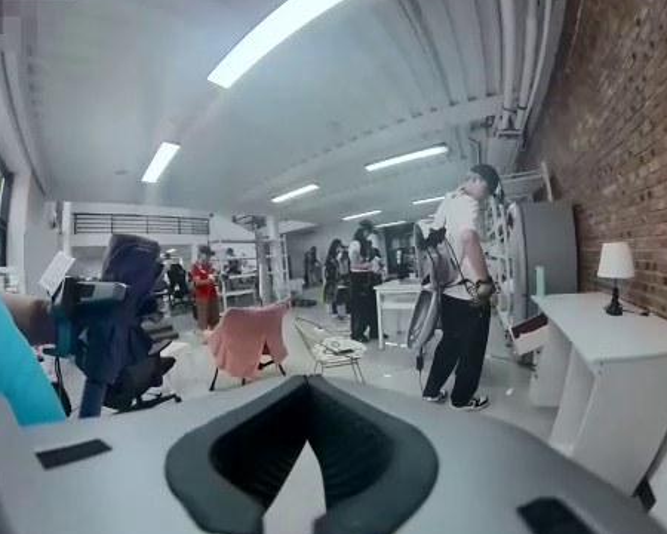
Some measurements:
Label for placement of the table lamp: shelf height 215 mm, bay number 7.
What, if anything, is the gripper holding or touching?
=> Nothing
Please report the distance between the lens and the spot at pixel 131,291. Report lengths in m.
=> 0.24
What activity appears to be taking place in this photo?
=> People standing around a shared workspace
Give me the range from the camera to point 304,212. Report lengths in m.
=> 4.73
What's the straight distance from the spot at pixel 131,291 over to point 518,278 (m)?
=> 2.53
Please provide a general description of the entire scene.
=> The photo shows a bright indoor workspace with ceiling lights, a brick wall on the right and several people standing or working in the background. A person in a white shirt and dark cap stands near a white desk with a small lamp, and a chair draped with a pink cloth is near the centre. Dark gripper jaws are visible in the foreground, and part of an arm and dark blue fabric appear on the left.
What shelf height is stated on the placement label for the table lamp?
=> The stated shelf height is 215 mm.
